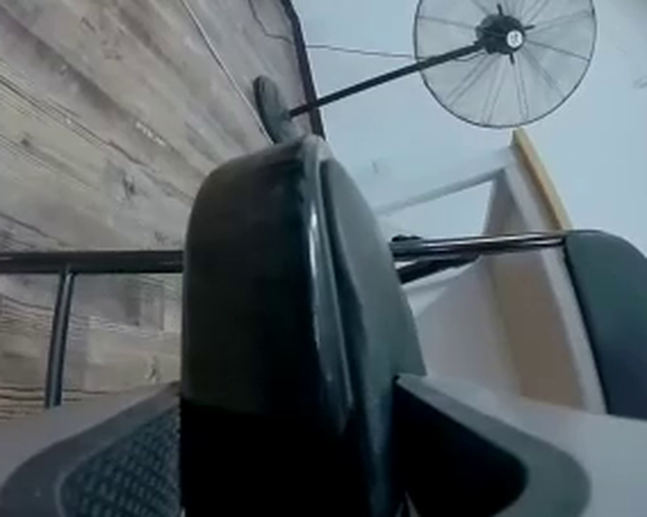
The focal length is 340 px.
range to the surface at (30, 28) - 369 mm
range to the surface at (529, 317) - 1039 mm
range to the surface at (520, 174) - 714 mm
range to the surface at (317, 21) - 2579 mm
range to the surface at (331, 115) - 2226 mm
